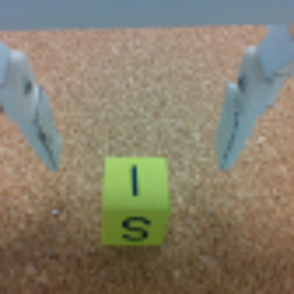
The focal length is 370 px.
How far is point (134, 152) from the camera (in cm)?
24.9
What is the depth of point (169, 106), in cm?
28.6
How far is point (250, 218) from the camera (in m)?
0.220
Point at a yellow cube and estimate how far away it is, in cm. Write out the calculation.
Position in the image: (134, 201)
Opposite edges: (136, 159), (136, 243)
Apparent size = 243 - 159 = 84 px
Physical size ~ 4.4 cm
Distance = focal length * physical size / apparent size = 370 * 4.4 / 84 = 19.4 cm
